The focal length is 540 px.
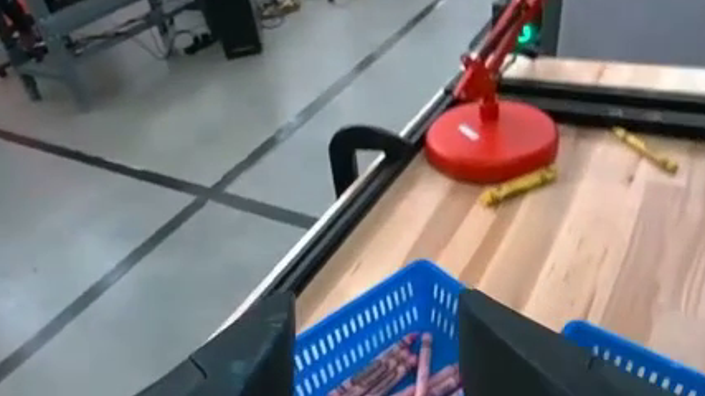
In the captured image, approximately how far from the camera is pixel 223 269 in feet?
6.106

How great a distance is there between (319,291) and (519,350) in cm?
41.8

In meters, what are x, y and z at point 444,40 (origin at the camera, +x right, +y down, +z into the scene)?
(0.551, -0.943, 3.287)

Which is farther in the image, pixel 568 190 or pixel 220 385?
pixel 568 190

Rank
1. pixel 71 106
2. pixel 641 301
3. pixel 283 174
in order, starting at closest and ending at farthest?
pixel 641 301, pixel 283 174, pixel 71 106

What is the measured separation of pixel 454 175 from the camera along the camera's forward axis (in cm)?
60.1

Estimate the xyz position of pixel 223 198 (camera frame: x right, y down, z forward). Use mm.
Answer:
(-545, 5, 2239)

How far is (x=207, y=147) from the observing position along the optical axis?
264.5cm

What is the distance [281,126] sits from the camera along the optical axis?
8.908 feet

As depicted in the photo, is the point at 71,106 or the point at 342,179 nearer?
the point at 342,179

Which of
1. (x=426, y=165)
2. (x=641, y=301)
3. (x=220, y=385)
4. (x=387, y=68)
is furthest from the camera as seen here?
(x=387, y=68)

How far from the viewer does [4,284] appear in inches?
77.55

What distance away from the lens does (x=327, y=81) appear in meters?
3.065

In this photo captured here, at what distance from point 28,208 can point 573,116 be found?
2.496m

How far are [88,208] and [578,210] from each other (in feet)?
7.503

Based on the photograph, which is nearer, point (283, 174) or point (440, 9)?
point (283, 174)

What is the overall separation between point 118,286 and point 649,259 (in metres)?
1.808

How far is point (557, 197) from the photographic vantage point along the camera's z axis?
0.550 m

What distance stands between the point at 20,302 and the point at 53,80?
2489 millimetres

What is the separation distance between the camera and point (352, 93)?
2.896 metres

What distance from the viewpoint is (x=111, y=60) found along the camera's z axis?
3988mm

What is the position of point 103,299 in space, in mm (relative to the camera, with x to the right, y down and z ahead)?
(-879, 357, 1826)

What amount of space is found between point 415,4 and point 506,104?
348.7cm
